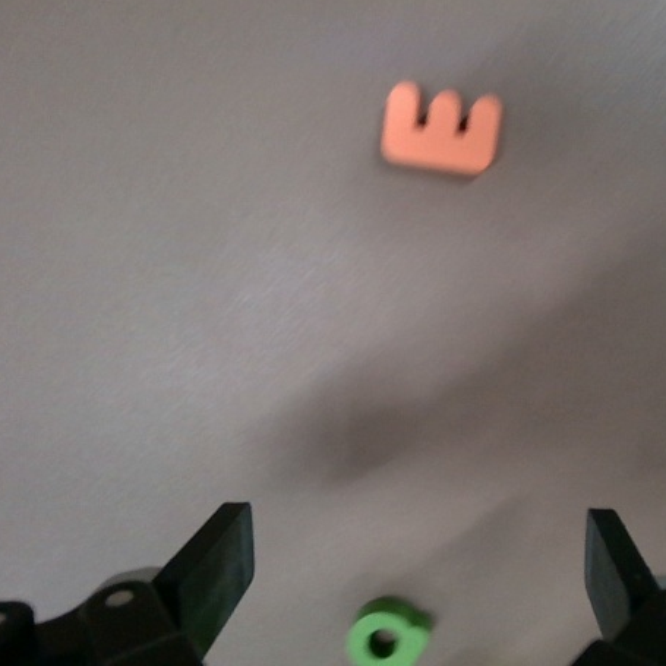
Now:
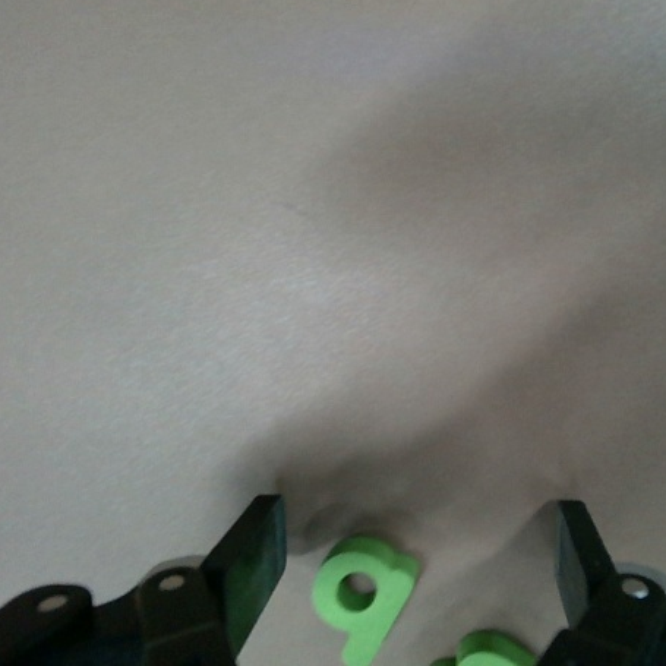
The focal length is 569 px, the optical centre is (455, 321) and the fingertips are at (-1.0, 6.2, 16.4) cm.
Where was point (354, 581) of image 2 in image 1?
[380, 635]
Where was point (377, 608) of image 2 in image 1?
[399, 656]
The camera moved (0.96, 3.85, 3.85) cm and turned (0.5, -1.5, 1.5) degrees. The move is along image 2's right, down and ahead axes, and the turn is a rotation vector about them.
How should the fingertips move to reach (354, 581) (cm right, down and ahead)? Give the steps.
Same point in image 1: (380, 635)
Lens distortion: small
Corrected for the turn = (380, 635) rotated by (-0.5, 1.5, -1.5) degrees = (403, 642)
Shift in y = 642 - 581 = 61 px
Pixels from centre = 642 - 321 = 321 px
Depth = (focal length · move down - pixels from centre · move ahead) / shift = (569 · 3.85 - 321 · 3.85) / 61 = (2190.65 - 1235.85) / 61 = 954.8 / 61 = 15.7 cm
Right of the camera = (x - centre x) · depth / focal length = (354 - 455) · 15.7 / 569 = -2.8 cm
Down from the camera = (y - centre y) · depth / focal length = (581 - 321) · 15.7 / 569 = 7.2 cm
Offset = (right, down, depth) - fingertips = (-2.8, 7.2, 15.7) - (-1.0, 6.2, 16.4) = (-1.8, 1.0, -0.7) cm
Is that point where the fingertips would close? yes
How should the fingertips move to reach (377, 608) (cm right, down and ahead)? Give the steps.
Same point in image 1: (399, 656)
Lens distortion: small
Corrected for the turn = (399, 656) rotated by (-0.5, 1.5, -1.5) degrees = (423, 663)
Shift in y = 663 - 608 = 55 px
Pixels from centre = 663 - 321 = 342 px
Depth = (focal length · move down - pixels from centre · move ahead) / shift = (569 · 3.85 - 342 · 3.85) / 55 = (2190.65 - 1316.7) / 55 = 873.95 / 55 = 15.9 cm
Right of the camera = (x - centre x) · depth / focal length = (377 - 455) · 15.9 / 569 = -2.2 cm
Down from the camera = (y - centre y) · depth / focal length = (608 - 321) · 15.9 / 569 = 8.0 cm
Offset = (right, down, depth) - fingertips = (-2.2, 8.0, 15.9) - (-1.0, 6.2, 16.4) = (-1.2, 1.8, -0.5) cm
Is that point where the fingertips would close? maybe
